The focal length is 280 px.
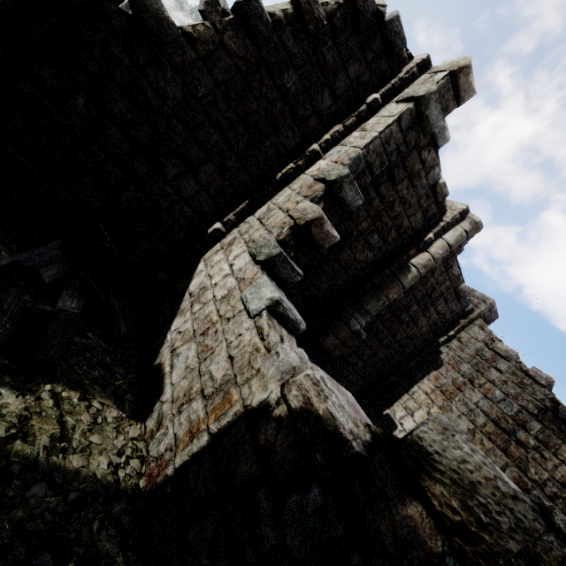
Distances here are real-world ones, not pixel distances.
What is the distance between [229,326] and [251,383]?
1.09 metres

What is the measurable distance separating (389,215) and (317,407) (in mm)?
6804

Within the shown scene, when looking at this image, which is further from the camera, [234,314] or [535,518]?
[234,314]

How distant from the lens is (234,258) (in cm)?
525

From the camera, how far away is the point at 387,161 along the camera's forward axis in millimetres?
5859

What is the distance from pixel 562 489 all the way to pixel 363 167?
32.0ft

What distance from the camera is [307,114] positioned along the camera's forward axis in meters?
5.95

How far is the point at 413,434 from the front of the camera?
1.95 m

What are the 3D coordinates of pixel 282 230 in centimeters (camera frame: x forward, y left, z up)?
(495, 1, 92)

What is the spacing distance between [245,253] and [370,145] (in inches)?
126

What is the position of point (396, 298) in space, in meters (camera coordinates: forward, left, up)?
(9.13, -3.67, -0.50)

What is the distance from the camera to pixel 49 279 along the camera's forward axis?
12.6 ft

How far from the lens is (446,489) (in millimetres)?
1673

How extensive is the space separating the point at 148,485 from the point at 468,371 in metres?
11.0

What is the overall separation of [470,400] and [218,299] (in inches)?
386

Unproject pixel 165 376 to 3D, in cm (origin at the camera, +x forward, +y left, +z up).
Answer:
(404, 167, -133)

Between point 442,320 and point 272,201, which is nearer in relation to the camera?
point 272,201

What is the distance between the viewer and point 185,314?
492 centimetres

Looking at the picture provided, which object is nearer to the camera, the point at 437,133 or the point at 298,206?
the point at 298,206

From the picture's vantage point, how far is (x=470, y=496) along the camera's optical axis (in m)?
1.60

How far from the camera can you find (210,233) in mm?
6074

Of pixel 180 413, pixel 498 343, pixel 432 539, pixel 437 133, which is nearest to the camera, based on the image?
pixel 432 539

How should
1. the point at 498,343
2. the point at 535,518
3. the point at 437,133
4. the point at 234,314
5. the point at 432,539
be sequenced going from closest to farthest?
the point at 535,518
the point at 432,539
the point at 234,314
the point at 437,133
the point at 498,343
